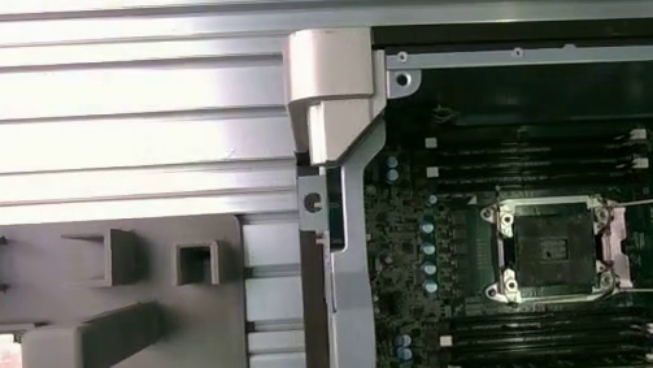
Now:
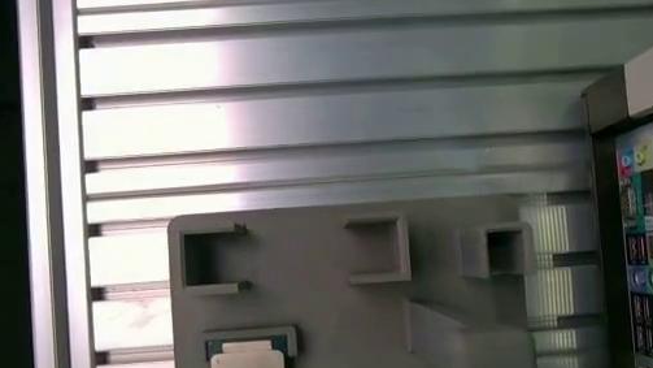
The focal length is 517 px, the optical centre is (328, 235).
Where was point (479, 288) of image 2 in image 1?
[205, 293]
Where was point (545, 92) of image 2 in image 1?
[270, 126]
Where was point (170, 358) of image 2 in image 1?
out of view
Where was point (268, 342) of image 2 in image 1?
[10, 336]
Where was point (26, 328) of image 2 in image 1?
out of view
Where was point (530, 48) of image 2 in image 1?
[258, 88]
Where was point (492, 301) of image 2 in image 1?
[212, 305]
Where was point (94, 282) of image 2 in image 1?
out of view
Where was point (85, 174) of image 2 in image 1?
out of view
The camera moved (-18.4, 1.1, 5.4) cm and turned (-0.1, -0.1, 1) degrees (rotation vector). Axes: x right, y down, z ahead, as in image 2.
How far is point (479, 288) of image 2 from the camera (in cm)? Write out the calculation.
Same point in image 1: (205, 293)
Lens distortion: small
Corrected for the turn = (205, 293) rotated by (0.1, 0.1, -1) degrees = (207, 294)
Parallax in x = 207 − 479 = -272 px
Pixels from centre = 207 − 328 = -121 px
Depth = (focal length × move right − pixels from centre × move ahead) ÷ parallax = (517 × (-18.4) − (-121) × 5.4) ÷ (-272) = (-9512.8 − (-653.4)) ÷ (-272) = -8859.4 ÷ (-272) = 32.6 cm
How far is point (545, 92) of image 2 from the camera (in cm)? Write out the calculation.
Same point in image 1: (270, 126)
Lens distortion: small
Corrected for the turn = (270, 126) rotated by (0.1, 0.1, -1) degrees = (269, 126)
Parallax in x = 269 − 545 = -276 px
Pixels from centre = 269 − 328 = -59 px
Depth = (focal length × move right − pixels from centre × move ahead) ÷ parallax = (517 × (-18.4) − (-59) × 5.4) ÷ (-276) = (-9512.8 − (-318.6)) ÷ (-276) = -9194.2 ÷ (-276) = 33.3 cm
